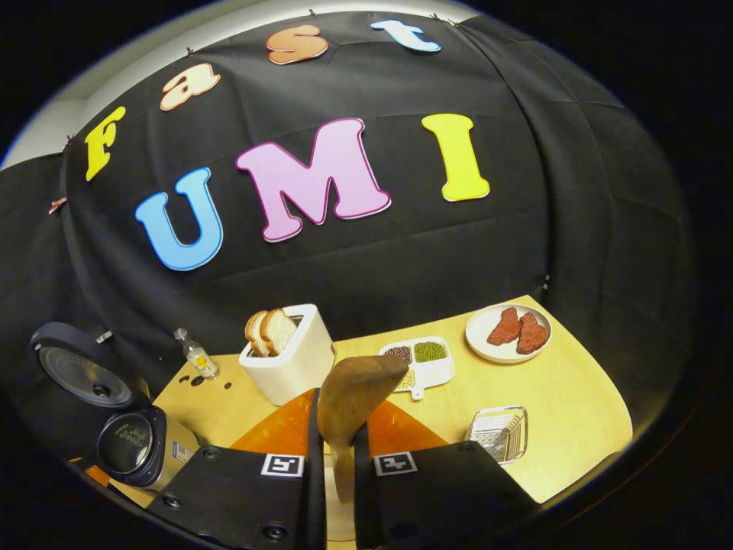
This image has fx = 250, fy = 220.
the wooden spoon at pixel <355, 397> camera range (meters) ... 0.076
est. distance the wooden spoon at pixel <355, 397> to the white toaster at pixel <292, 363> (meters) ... 0.360
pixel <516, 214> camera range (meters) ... 0.698
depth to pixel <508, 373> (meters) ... 0.387
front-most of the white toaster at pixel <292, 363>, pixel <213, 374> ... white toaster at pixel <292, 363>
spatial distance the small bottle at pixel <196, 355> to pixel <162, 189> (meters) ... 0.591
